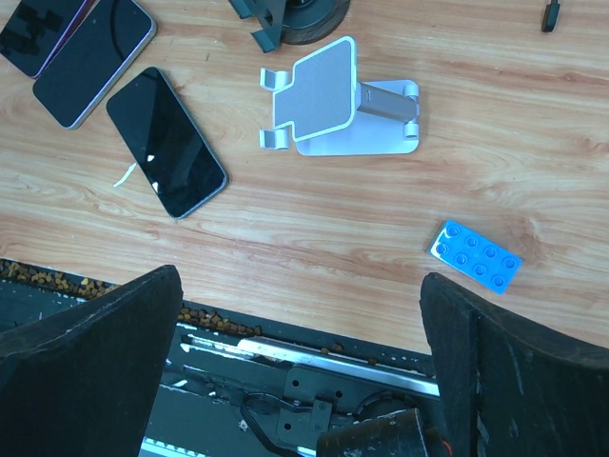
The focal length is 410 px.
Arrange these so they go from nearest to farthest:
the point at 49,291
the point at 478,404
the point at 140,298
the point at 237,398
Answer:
1. the point at 478,404
2. the point at 140,298
3. the point at 237,398
4. the point at 49,291

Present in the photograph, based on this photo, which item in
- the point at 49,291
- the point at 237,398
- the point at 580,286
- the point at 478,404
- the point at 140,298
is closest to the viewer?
the point at 478,404

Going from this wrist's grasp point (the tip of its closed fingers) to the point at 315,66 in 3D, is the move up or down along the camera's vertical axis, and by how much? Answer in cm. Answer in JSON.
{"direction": "up", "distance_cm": 13.9}

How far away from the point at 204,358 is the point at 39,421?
33.7cm

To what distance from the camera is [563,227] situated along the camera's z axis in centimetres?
33.6

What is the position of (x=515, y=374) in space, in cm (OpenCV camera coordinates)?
(4.0, 2.8, 7.6)

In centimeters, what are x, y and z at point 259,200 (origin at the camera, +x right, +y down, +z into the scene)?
(-4.3, -2.7, 39.0)

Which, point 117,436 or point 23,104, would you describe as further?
point 23,104

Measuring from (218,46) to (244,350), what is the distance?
299mm

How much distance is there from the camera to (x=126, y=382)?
0.356 ft

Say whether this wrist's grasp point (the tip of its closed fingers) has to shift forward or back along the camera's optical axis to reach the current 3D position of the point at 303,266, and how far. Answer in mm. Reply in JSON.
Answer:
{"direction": "forward", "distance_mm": 230}

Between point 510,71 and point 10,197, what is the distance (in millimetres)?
519

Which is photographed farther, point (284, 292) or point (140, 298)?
point (284, 292)

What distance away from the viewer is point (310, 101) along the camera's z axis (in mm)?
309

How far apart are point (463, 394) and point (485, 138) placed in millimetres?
301

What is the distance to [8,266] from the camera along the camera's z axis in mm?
452

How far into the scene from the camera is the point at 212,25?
40.7 cm

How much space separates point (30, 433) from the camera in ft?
0.242

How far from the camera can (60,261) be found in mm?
432

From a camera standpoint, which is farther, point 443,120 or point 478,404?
point 443,120

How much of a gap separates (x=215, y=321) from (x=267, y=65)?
0.834ft

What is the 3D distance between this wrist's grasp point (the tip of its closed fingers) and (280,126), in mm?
215

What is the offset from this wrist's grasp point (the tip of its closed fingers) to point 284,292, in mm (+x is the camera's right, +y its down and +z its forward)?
(-16, 43, 233)

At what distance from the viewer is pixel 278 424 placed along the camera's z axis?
14.72 inches

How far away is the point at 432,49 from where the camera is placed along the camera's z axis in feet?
1.191

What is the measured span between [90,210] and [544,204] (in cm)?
43.5

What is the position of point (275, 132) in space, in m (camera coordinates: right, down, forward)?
(-0.024, -0.080, 0.343)
